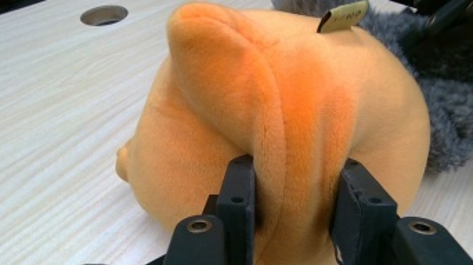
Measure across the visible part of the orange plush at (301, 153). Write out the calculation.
Actual size ≈ 11.0 cm
Edges: (150, 96), (414, 196)
Size in pixels = √((414 - 150)² + (196 - 96)²) = 282 px
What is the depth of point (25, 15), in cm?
32.6
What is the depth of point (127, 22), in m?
0.321
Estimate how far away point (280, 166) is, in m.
0.086
